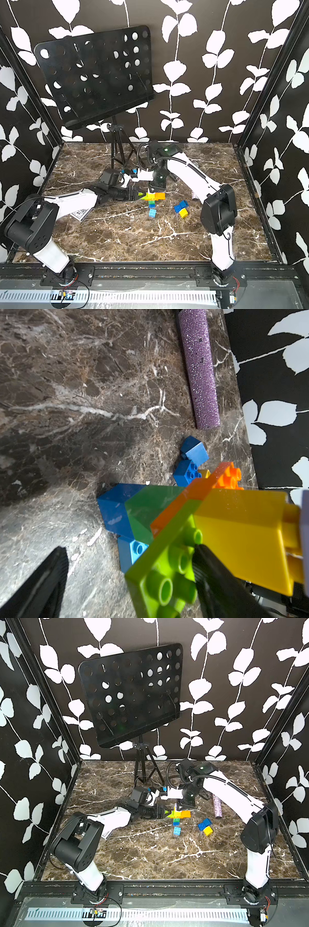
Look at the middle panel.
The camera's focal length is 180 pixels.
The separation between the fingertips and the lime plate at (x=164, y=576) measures 3 centimetres.
